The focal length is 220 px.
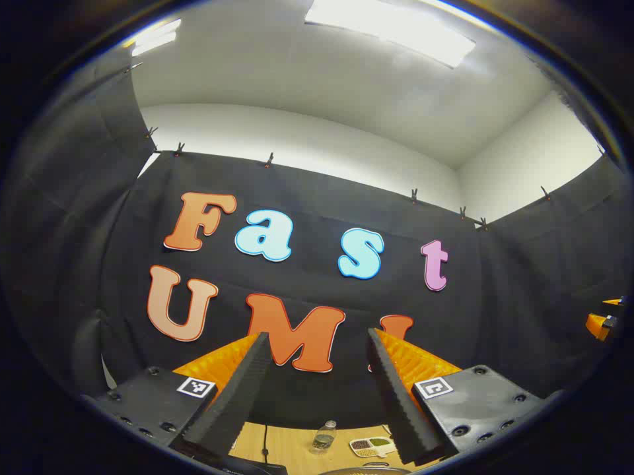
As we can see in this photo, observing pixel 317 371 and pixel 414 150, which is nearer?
pixel 317 371

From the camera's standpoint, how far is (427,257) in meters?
0.758

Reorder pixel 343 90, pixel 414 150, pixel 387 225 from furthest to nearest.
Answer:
pixel 414 150, pixel 343 90, pixel 387 225

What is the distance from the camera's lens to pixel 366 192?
0.872m

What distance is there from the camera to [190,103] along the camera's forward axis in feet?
5.234

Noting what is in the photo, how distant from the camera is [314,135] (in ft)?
5.597

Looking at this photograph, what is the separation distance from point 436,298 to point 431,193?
1.410 meters

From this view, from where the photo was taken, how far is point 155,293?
0.625 metres

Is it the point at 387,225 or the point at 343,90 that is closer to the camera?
the point at 387,225

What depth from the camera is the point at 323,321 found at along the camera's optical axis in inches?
26.16

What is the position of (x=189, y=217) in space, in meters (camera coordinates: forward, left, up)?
(0.743, 0.514, 0.095)

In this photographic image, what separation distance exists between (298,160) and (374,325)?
140.3 cm

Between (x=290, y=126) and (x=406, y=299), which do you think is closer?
(x=406, y=299)

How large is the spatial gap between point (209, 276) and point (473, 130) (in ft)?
8.314

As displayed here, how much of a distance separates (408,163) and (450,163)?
2.479 feet

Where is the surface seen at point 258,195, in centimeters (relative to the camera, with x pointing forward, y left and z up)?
(82.9, 24.0, 19.6)

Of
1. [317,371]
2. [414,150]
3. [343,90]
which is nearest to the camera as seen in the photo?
[317,371]

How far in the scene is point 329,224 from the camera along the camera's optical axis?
30.93 inches

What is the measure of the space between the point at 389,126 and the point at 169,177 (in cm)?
198.1

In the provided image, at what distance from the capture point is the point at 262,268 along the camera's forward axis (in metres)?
0.705

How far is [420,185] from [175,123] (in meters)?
2.508

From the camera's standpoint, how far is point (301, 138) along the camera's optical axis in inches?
65.15

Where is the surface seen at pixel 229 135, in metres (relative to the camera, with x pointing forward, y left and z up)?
(1.513, 0.751, 1.002)
